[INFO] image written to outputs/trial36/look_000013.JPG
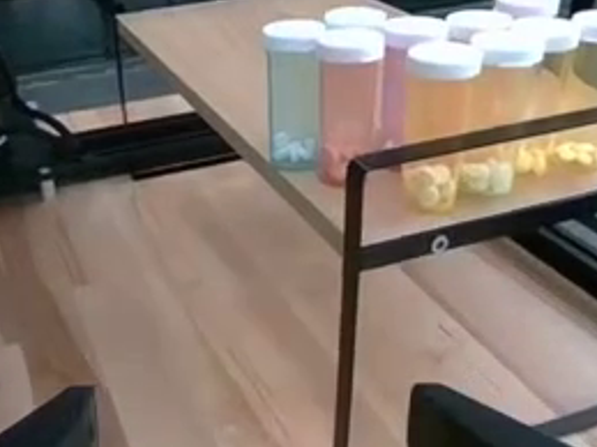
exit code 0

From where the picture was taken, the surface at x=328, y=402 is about 42.0 centimeters away.
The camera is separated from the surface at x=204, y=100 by 42.4 centimeters.
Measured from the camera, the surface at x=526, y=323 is 48.8 centimeters away.
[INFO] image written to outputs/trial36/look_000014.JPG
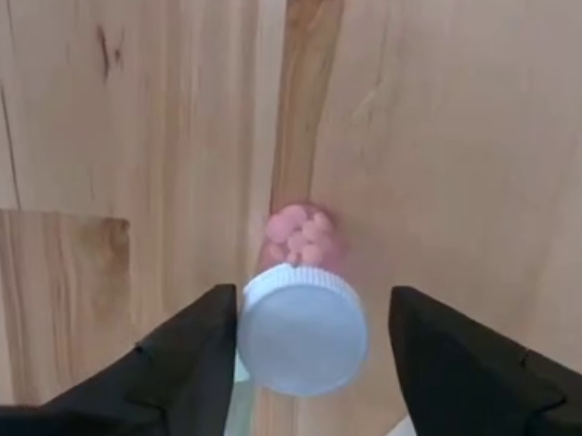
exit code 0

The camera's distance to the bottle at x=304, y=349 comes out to 9.7 centimeters.
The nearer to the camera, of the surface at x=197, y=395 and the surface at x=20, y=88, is the surface at x=197, y=395.
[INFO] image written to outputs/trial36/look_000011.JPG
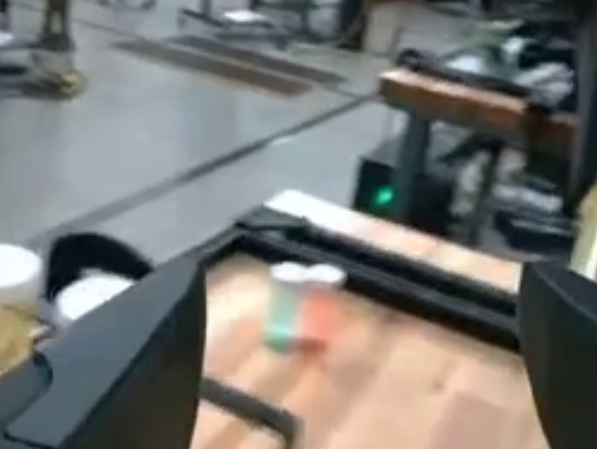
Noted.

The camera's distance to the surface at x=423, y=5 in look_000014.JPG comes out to 13.8 centimeters.
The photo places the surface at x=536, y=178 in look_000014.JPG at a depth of 15.2 centimeters.
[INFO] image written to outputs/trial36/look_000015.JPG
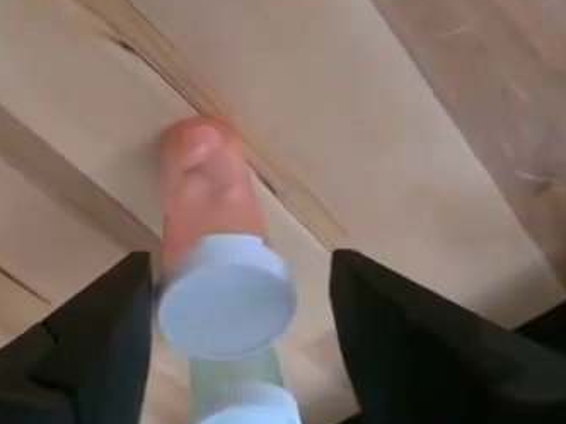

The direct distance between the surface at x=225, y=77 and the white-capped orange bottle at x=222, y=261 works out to 6.2 centimeters.
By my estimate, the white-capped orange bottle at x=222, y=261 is 9.9 centimeters from the camera.
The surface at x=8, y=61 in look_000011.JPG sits 388.1 centimeters from the camera.
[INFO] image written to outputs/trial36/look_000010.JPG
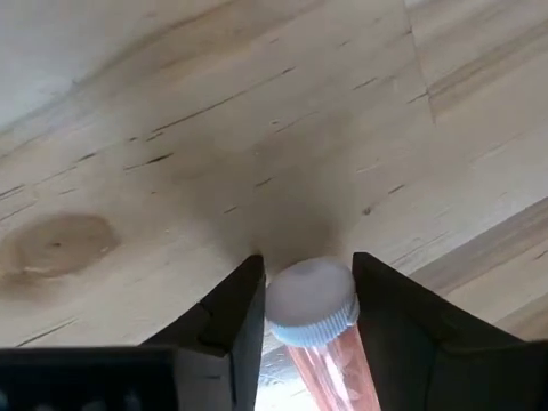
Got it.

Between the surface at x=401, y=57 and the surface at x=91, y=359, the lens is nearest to the surface at x=91, y=359.
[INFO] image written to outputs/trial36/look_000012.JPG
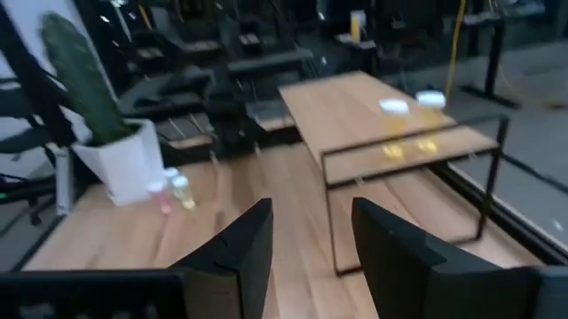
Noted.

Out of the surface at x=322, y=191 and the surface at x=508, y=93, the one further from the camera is the surface at x=508, y=93.
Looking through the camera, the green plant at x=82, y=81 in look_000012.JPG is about 47.6 centimeters away.
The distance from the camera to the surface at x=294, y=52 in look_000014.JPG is 14.1 centimeters.
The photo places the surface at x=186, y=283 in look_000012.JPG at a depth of 3.5 centimeters.
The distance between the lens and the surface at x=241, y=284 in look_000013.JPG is 52.3 centimeters.
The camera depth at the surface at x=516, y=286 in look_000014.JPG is 16.3 centimeters.
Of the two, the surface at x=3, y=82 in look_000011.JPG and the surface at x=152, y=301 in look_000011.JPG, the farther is the surface at x=3, y=82 in look_000011.JPG.
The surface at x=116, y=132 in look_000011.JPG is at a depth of 353.8 centimeters.
